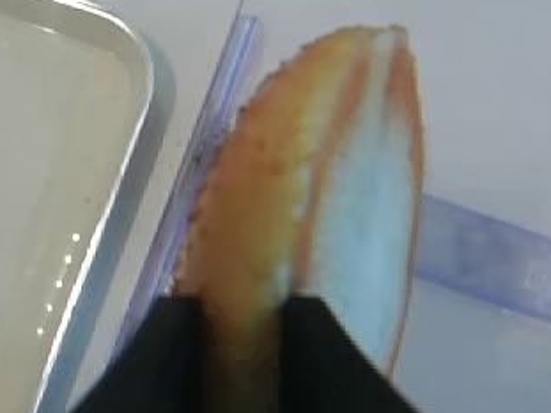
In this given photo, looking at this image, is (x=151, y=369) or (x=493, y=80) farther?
(x=493, y=80)

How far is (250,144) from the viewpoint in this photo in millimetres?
124

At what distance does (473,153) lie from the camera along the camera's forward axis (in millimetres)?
357

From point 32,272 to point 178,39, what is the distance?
110 millimetres

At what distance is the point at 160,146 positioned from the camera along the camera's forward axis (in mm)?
348

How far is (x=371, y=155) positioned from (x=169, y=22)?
0.762 feet

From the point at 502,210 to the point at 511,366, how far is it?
0.204 feet

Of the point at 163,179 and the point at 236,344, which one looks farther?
the point at 163,179

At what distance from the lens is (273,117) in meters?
0.12

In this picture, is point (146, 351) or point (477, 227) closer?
point (146, 351)

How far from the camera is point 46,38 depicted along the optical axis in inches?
13.59

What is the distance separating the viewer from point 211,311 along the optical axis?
117mm

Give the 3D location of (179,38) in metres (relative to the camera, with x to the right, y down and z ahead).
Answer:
(-0.039, -0.069, 0.352)

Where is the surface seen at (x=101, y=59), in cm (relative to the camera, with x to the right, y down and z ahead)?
(-7.0, -6.0, 34.6)

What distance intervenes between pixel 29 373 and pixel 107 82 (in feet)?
0.39

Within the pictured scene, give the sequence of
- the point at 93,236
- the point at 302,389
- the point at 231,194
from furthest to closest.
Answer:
the point at 93,236
the point at 231,194
the point at 302,389

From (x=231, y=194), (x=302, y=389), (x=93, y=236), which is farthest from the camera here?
(x=93, y=236)

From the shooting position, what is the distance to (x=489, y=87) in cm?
35.9

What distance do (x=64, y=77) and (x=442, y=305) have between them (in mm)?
178

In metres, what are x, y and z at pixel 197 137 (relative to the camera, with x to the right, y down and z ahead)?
(-0.032, -0.028, 0.349)

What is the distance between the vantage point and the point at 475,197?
1.167ft

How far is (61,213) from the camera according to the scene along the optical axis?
0.34m
